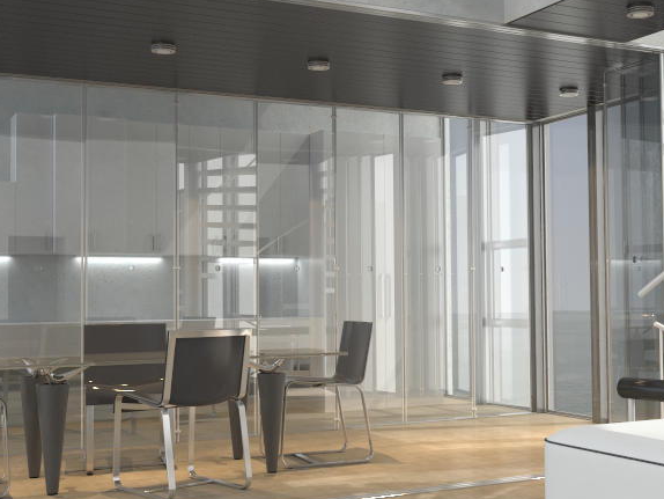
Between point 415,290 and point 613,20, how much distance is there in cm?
353

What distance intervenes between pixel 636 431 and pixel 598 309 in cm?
578

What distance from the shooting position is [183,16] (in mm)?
5938

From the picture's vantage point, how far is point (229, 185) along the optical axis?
323 inches

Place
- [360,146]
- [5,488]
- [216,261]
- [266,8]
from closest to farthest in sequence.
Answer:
[266,8] → [5,488] → [216,261] → [360,146]

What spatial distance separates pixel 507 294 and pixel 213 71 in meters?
3.49

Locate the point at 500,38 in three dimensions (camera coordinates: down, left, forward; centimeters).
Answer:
(-132, -105, 636)

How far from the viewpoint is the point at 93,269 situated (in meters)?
7.75

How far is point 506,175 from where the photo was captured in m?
9.29

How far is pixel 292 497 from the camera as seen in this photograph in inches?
223

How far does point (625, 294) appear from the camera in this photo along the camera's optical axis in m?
6.93

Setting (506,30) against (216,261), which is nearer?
(506,30)

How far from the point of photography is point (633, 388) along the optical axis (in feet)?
15.3

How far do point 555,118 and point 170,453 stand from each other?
516 cm

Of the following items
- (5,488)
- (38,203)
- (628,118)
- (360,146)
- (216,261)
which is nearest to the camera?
(5,488)

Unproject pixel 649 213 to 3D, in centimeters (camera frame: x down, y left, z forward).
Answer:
(-24, -211, 669)

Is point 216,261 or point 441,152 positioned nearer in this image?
point 216,261

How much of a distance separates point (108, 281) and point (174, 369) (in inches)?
90.6

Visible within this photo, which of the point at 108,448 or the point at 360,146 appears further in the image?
the point at 360,146

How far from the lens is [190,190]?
8.04 metres

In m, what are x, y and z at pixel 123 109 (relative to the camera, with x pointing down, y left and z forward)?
(-1.05, 1.56, 7.88)

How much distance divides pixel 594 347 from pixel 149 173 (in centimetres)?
391

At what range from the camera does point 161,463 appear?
6855 mm
